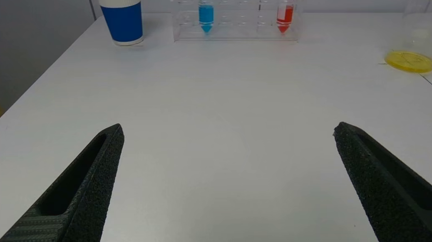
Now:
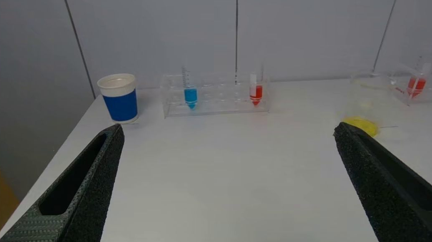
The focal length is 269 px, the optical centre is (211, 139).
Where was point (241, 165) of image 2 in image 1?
[264, 93]
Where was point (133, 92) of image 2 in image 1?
[137, 5]
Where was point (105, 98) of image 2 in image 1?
[104, 10]
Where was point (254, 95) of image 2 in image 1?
[282, 18]
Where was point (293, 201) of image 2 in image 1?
[328, 134]
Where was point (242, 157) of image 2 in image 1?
[265, 85]
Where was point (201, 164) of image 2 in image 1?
[215, 89]
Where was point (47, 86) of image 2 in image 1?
[42, 4]
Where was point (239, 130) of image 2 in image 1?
[262, 58]
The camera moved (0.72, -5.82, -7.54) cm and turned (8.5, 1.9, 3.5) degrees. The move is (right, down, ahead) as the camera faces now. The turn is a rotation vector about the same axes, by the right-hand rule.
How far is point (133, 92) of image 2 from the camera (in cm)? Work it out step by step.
In image 1: (137, 5)
Lens distortion: small
With the camera's turn undone = (137, 5) rotated by (-8.5, -1.9, -3.5) degrees = (125, 55)
Disparity in y = 55 - 92 = -37 px
Pixels from centre = 55 - 139 = -84 px
Depth = (focal length * move down - pixels from centre * move ahead) / disparity = (269 * (-5.82) - (-84) * (-7.54)) / (-37) = (-1565.58 - 633.36) / (-37) = -2198.94 / (-37) = 59.4 cm
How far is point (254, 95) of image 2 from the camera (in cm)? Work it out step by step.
In image 1: (282, 18)
Lens distortion: small
With the camera's turn undone = (282, 18) rotated by (-8.5, -1.9, -3.5) degrees = (263, 60)
Disparity in y = 60 - 95 = -35 px
Pixels from centre = 60 - 139 = -79 px
Depth = (focal length * move down - pixels from centre * move ahead) / disparity = (269 * (-5.82) - (-79) * (-7.54)) / (-35) = (-1565.58 - 595.66) / (-35) = -2161.24 / (-35) = 61.7 cm
